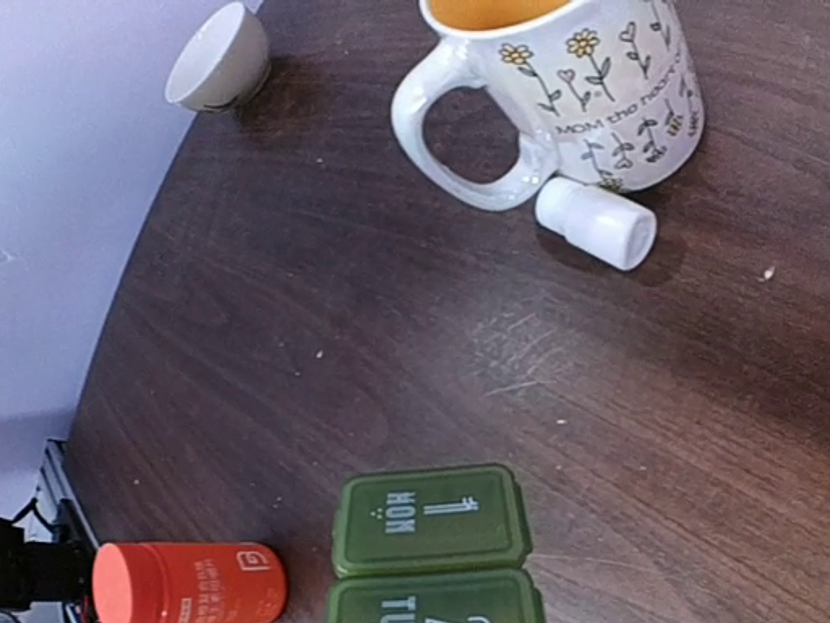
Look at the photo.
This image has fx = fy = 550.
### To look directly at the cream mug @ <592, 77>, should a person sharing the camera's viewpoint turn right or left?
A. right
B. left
A

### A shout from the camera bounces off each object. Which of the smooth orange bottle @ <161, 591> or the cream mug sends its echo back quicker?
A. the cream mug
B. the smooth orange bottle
A

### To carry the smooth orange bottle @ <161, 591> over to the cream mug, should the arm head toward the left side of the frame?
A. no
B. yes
A

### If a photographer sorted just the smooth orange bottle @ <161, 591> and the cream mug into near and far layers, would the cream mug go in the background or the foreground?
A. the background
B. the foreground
B

